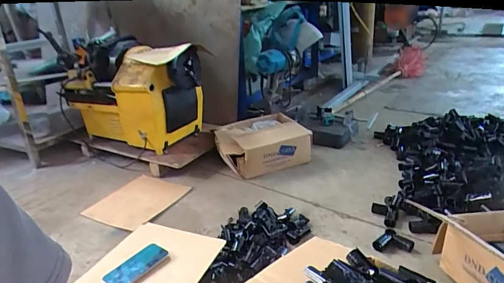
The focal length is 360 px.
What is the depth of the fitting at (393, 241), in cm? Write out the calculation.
Opposite edges: (372, 242), (414, 242)
Real size ≈ 11.8 cm
Apparent size = 414 - 372 = 42 px
Depth = focal length · real size / apparent size = 360 · 11.8 / 42 = 101.1 cm
